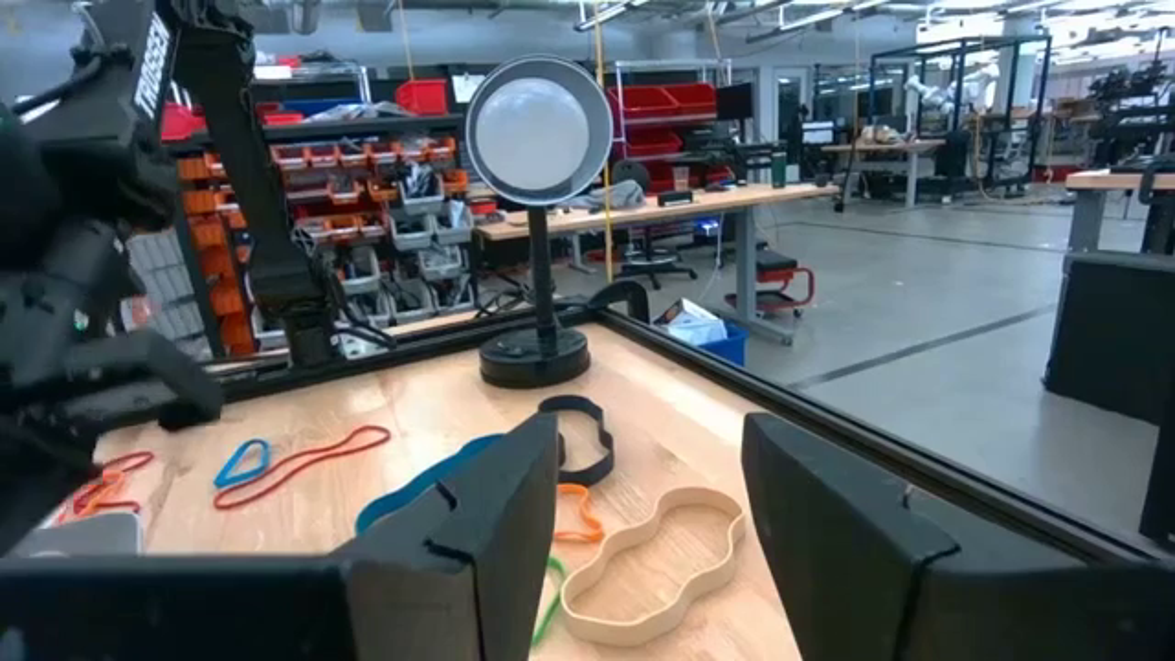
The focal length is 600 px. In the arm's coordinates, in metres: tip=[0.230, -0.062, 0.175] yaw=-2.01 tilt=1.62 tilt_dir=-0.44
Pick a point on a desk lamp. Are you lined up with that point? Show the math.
Desk lamp: at (540, 112)
Where the gripper would land, going straight down: below the picture
Error right in the picture ~ -0.047 m
Error up in the picture ~ 0.422 m
Picture right, in the arm's axes = (cos(yaw), sin(yaw)) = (cos(-2.01), sin(-2.01)) = (-0.425, -0.905)
Picture up, in the arm's axes = (-sin(yaw), cos(yaw)) = (0.905, -0.425)
Move = error right * picture right + error up * picture up = -0.047 * (-0.425, -0.905) + 0.422 * (0.905, -0.425) = (0.402, -0.137) m
New position = tip + move = (0.230, -0.062) + (0.402, -0.137) = (0.632, -0.199) m
Distance to move = sqrt(0.402**2 + (-0.137)**2) = 0.425 m
Lined up (within 0.02 m)? 0.425 >= 0.02, so no
